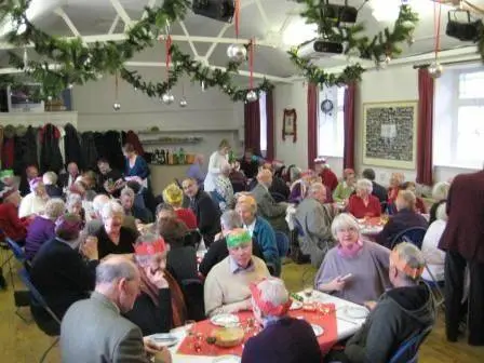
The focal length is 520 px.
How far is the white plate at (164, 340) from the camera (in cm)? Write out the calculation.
Endpoints: (146, 336), (176, 343)
Real span ≈ 18.3 cm
Span in the image = sqrt((176 - 146)^2 + (343 - 336)^2) = 31 px
Distance from the camera = focal length * real span / span in the image = 520 * 18.3 / 31 = 307.0 cm
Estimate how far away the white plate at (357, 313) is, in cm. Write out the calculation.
Endpoints: (343, 312), (368, 312)
Real span ≈ 16.2 cm
Span in the image = 368 - 343 = 25 px
Distance from the camera = focal length * real span / span in the image = 520 * 16.2 / 25 = 337.0 cm
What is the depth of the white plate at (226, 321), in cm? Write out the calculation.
Endpoints: (210, 320), (239, 320)
Real span ≈ 18.9 cm
Span in the image = 239 - 210 = 29 px
Distance from the camera = focal length * real span / span in the image = 520 * 18.9 / 29 = 338.9 cm
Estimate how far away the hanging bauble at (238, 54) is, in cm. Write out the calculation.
Endpoints: (226, 53), (247, 53)
Real span ≈ 22.1 cm
Span in the image = 247 - 226 = 21 px
Distance from the camera = focal length * real span / span in the image = 520 * 22.1 / 21 = 547.2 cm
